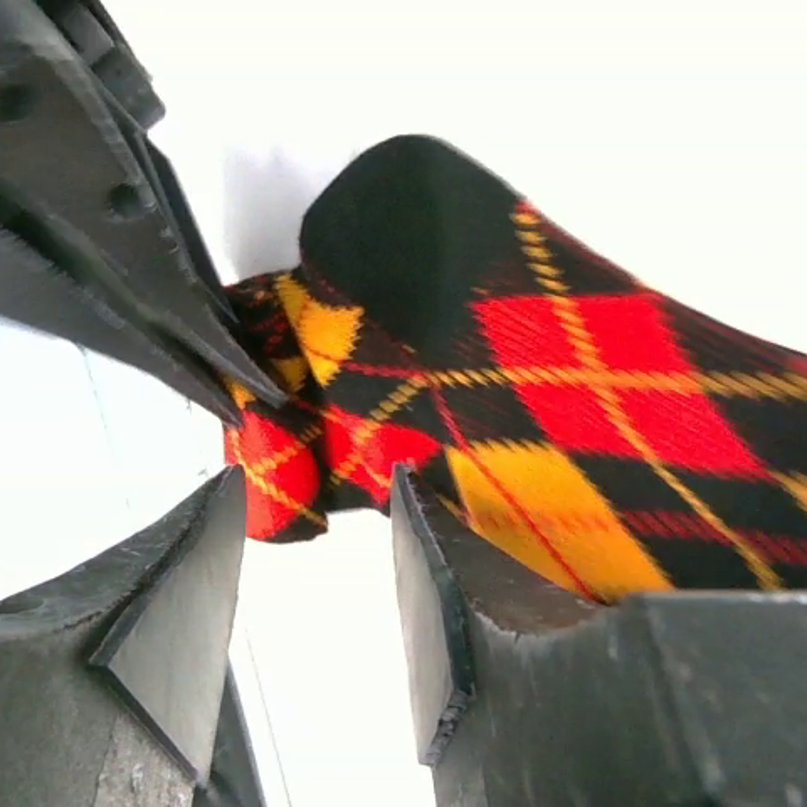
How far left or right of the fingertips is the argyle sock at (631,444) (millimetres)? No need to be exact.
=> 64 mm right
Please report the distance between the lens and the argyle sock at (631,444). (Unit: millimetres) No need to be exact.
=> 133 mm
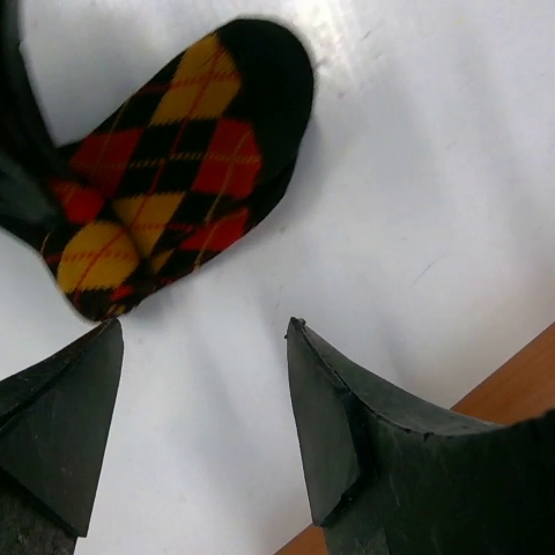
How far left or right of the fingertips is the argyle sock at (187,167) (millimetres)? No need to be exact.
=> 10 mm left
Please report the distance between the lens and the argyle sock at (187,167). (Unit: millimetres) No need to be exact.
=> 217 mm
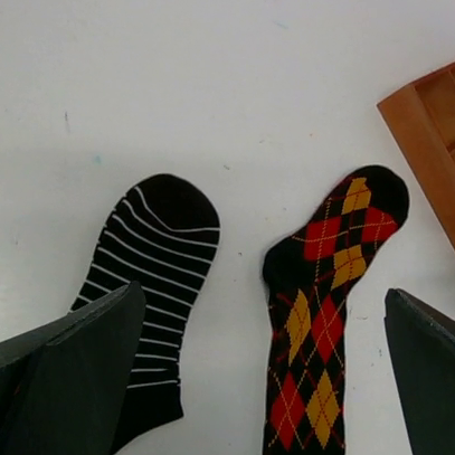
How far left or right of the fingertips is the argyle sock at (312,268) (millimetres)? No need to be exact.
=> 32 mm right
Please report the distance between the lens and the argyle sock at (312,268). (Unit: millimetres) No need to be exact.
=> 384 mm
